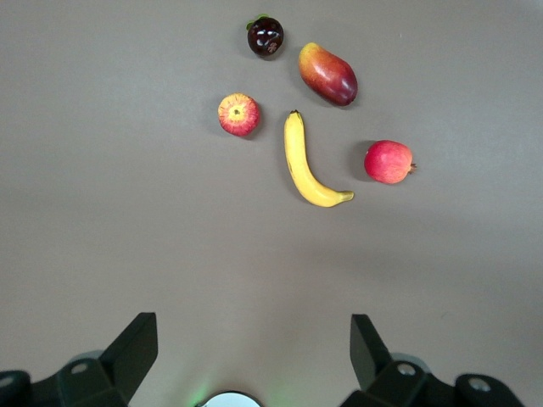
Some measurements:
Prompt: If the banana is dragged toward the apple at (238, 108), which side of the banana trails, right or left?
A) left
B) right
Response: B)

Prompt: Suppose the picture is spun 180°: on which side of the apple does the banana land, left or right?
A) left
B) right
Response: A)

